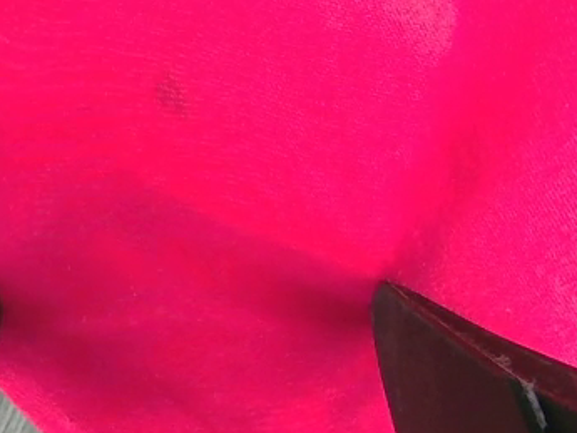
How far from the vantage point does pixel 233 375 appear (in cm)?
15.0

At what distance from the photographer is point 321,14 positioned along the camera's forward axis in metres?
0.133

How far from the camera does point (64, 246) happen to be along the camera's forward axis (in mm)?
138

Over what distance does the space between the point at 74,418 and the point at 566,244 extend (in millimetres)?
113

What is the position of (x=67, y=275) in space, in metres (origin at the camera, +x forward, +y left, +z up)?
(0.140, 0.049, -0.013)

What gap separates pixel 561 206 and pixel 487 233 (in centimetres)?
1.5

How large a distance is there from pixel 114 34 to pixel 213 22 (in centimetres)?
2.0

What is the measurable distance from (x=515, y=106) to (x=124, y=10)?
0.266 ft

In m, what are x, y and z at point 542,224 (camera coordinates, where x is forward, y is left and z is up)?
(0.143, -0.052, -0.002)

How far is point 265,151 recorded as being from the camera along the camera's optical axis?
0.451 ft

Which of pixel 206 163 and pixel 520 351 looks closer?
pixel 520 351

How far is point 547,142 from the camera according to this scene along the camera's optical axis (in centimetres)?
14.0

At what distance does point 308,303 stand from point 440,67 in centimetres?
5.7

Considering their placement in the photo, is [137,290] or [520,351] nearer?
[520,351]

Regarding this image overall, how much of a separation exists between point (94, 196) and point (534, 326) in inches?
3.90

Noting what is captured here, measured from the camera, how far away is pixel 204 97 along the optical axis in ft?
0.438

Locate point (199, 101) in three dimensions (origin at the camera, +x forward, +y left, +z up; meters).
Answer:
(0.134, 0.018, 0.024)

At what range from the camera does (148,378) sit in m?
0.146

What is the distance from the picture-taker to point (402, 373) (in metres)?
0.134

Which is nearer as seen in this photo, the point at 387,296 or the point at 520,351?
the point at 520,351

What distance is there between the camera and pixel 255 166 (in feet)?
0.451
